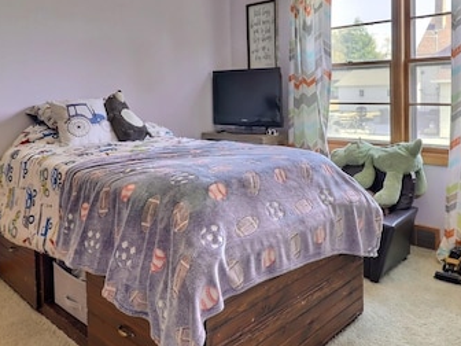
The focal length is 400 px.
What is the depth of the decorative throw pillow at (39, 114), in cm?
275.0
